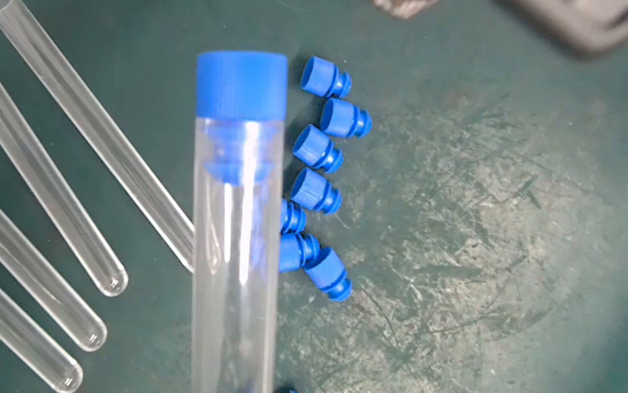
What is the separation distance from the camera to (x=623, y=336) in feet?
0.863

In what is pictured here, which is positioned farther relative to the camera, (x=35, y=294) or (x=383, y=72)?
(x=383, y=72)

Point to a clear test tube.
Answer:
(232, 285)

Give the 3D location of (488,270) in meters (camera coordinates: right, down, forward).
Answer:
(0.078, 0.031, 0.249)

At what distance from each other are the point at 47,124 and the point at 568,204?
0.245 m

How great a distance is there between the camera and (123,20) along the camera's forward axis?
0.700 feet

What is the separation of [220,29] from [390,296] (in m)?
0.140

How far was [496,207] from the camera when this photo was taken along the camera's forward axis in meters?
0.250

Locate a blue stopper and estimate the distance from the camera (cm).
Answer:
[243,85], 7.7 cm

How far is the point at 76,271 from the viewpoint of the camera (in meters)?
0.211

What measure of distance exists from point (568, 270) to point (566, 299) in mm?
13

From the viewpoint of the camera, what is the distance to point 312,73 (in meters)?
0.221

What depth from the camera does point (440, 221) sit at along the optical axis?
0.244 m

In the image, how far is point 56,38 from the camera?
0.680ft

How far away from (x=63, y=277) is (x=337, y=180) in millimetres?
132

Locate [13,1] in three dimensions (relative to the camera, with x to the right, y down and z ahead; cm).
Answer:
(-13.8, -8.4, 20.3)

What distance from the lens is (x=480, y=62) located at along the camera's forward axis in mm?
247

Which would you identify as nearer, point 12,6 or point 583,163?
point 12,6

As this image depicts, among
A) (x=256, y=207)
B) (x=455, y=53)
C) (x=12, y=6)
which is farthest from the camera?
(x=455, y=53)
